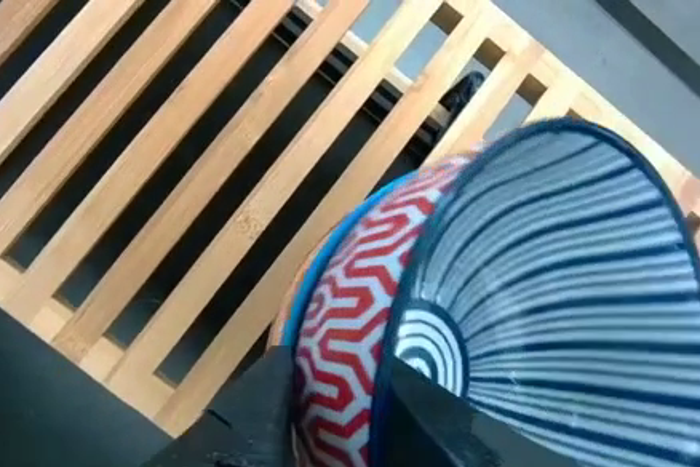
**Question:** What is the current distance between the fingertips and the bowl near [563, 304]?
**Answer:** The gap is 7.9 centimeters.

